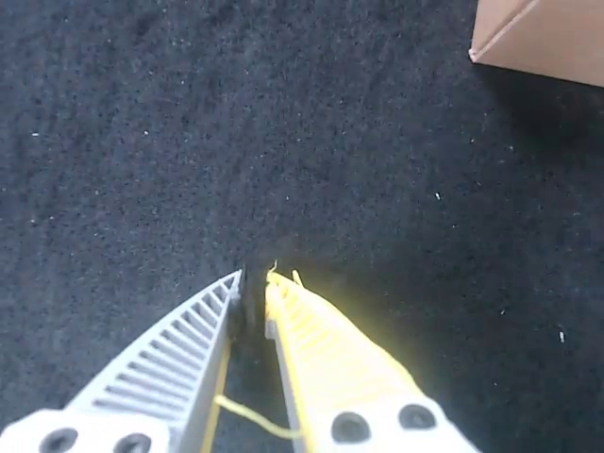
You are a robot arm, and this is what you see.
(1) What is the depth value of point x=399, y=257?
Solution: Its depth is about 155mm.
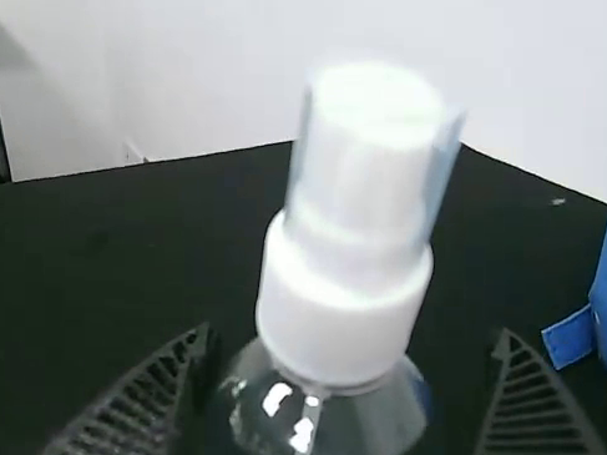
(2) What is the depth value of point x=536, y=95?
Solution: Its depth is about 477mm.
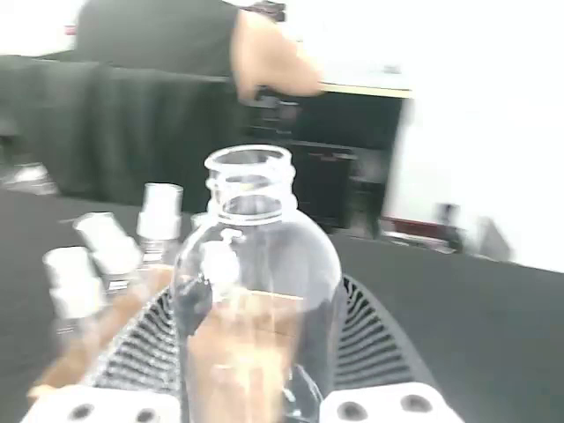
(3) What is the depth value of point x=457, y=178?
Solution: Its depth is about 1592mm.
